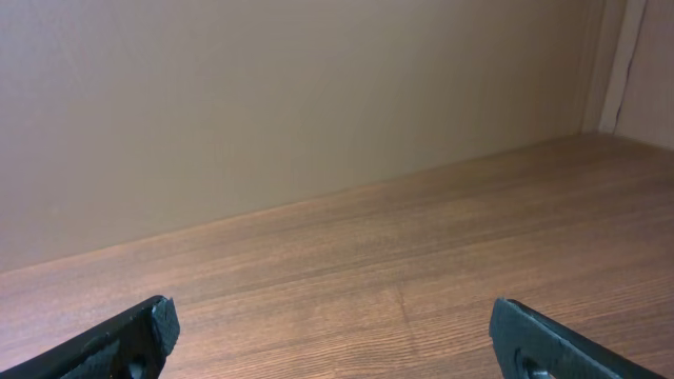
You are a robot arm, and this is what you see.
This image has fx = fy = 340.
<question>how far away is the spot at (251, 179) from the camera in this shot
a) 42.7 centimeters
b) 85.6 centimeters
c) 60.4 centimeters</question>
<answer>c)</answer>
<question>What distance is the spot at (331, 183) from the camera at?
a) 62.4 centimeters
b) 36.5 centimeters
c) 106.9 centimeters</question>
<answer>a)</answer>
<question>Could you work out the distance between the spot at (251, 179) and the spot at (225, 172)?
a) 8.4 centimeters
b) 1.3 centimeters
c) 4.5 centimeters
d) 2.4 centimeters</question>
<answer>c)</answer>
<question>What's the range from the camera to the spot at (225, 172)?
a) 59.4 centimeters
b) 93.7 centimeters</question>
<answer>a)</answer>
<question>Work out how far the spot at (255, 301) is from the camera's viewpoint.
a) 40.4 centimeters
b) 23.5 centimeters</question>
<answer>a)</answer>
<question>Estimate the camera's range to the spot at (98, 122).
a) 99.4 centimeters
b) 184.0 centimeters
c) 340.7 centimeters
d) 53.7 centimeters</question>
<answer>d)</answer>
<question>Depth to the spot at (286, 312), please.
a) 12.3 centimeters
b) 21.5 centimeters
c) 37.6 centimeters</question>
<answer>c)</answer>
